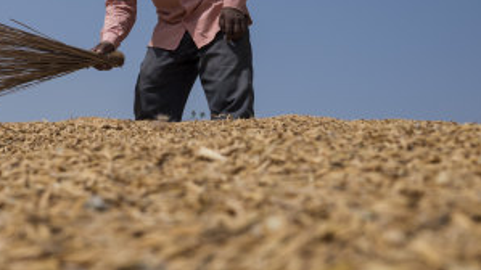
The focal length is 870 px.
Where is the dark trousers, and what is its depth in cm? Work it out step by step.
Location: (190, 66)
Endpoints: (137, 89), (251, 69)
Apparent size = √((251 − 137)² + (89 − 69)²) = 116 px
Physical size ≈ 44.7 cm
Depth = focal length × physical size ÷ apparent size = 870 × 44.7 ÷ 116 = 335.2 cm
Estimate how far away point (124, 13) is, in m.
3.428
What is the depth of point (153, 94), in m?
3.401
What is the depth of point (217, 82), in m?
3.177
